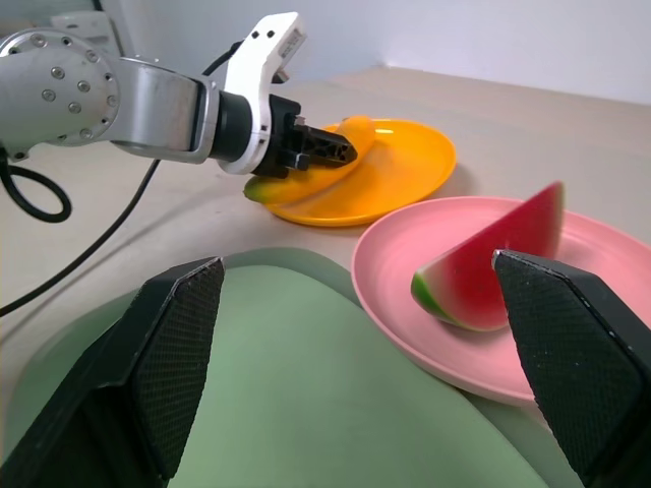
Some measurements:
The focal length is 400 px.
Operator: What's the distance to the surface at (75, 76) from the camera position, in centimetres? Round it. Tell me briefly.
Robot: From the lens, the surface at (75, 76) is about 21 centimetres away.
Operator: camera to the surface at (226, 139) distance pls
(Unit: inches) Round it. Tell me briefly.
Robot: From the viewpoint of this photo, the surface at (226, 139) is 11 inches away.
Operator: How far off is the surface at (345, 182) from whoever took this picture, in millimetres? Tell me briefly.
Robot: The distance between the lens and the surface at (345, 182) is 405 millimetres.
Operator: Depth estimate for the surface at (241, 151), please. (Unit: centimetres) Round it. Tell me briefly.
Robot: The distance from the camera to the surface at (241, 151) is 29 centimetres.
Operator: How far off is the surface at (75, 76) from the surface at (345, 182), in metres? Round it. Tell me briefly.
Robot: The 3D distance between the surface at (345, 182) and the surface at (75, 76) comes to 0.25 metres.
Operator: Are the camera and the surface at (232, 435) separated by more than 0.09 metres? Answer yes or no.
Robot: Yes.
